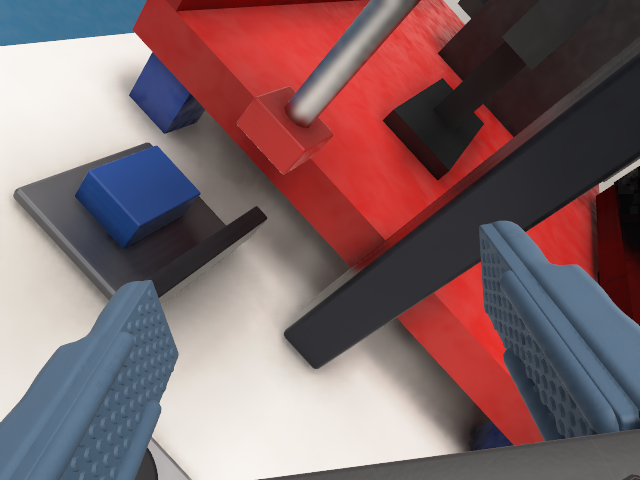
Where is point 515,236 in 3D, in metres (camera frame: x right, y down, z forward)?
(0.050, -0.001, 0.131)

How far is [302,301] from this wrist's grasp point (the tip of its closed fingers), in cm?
38.8

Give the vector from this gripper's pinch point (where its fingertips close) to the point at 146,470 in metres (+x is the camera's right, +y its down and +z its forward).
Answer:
(-0.106, 0.125, 0.160)

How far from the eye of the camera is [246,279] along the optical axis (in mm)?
505

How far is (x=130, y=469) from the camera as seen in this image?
4.56 inches

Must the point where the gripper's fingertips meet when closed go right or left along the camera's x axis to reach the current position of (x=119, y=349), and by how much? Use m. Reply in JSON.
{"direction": "left", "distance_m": 0.047}

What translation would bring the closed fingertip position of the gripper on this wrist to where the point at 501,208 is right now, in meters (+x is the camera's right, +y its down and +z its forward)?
(0.124, -0.037, 0.197)

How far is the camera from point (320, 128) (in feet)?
1.175

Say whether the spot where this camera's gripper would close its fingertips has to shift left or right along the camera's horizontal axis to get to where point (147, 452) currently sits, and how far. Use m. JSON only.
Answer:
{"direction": "left", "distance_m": 0.108}

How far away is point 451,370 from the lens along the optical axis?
50.1 centimetres

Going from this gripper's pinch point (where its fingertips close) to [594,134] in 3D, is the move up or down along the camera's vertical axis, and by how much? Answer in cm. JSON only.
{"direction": "up", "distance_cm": 7.9}

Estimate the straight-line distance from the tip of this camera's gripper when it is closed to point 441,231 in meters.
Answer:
0.241

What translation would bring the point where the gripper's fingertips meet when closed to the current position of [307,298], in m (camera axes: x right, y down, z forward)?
(-0.013, 0.046, 0.392)

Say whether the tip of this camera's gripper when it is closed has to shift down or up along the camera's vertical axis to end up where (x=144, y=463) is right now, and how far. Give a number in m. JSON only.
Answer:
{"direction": "down", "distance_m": 0.121}

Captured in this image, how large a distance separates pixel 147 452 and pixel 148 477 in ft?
0.048

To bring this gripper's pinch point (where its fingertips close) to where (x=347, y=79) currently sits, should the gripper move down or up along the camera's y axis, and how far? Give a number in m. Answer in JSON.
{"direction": "up", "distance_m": 0.116}

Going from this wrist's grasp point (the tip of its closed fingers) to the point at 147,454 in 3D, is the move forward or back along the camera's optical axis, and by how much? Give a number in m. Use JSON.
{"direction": "forward", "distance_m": 0.166}

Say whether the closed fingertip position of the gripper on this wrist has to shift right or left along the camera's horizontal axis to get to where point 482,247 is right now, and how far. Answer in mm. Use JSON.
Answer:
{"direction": "right", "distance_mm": 44}
